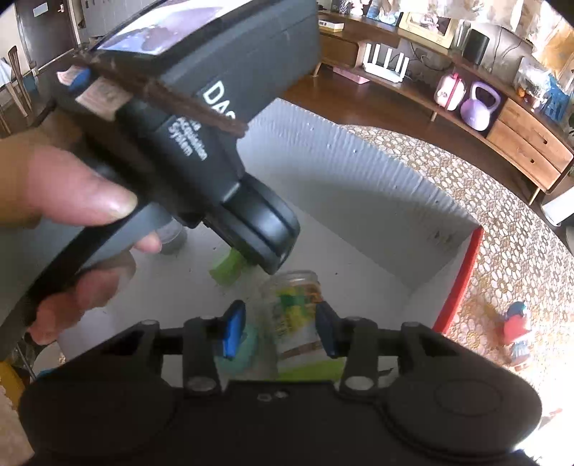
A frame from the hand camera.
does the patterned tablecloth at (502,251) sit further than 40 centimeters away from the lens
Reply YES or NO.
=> NO.
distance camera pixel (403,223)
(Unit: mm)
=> About 193 millimeters.
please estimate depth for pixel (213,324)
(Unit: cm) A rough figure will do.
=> About 10 centimeters.
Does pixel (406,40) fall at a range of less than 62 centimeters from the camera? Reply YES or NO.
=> NO.
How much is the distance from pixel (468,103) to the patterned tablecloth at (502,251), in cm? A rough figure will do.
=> About 127 centimeters.
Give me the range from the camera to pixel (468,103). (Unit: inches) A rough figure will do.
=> About 40 inches.
